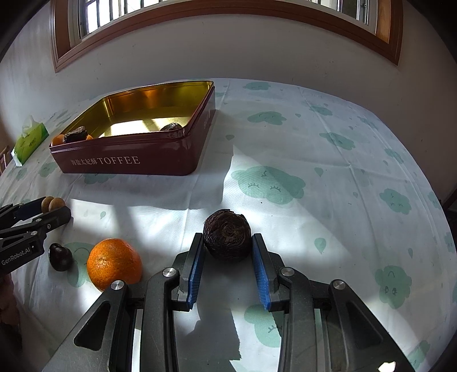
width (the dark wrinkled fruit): 3.1 centimetres
